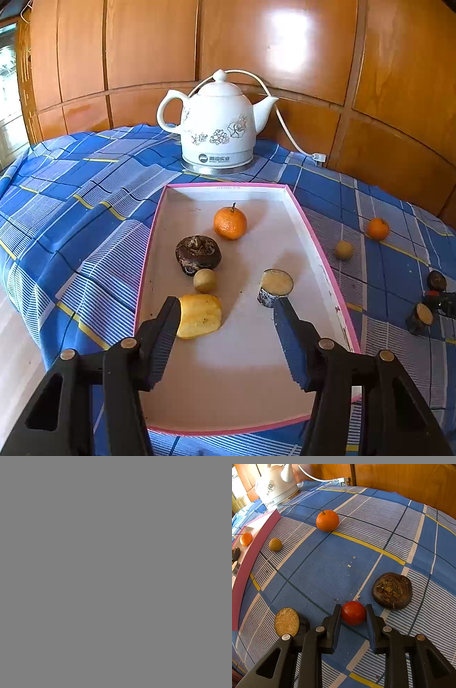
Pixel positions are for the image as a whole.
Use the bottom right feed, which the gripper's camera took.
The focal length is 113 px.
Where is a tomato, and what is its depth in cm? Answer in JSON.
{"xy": [353, 613], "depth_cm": 10.4}
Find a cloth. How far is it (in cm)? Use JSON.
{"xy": [448, 552], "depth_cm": 14.8}
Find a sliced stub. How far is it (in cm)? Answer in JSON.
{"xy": [287, 622], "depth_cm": 9.8}
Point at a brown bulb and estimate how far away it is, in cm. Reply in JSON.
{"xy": [392, 591], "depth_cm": 10.9}
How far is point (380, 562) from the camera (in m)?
0.15
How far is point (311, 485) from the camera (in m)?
0.33
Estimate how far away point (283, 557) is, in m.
0.17
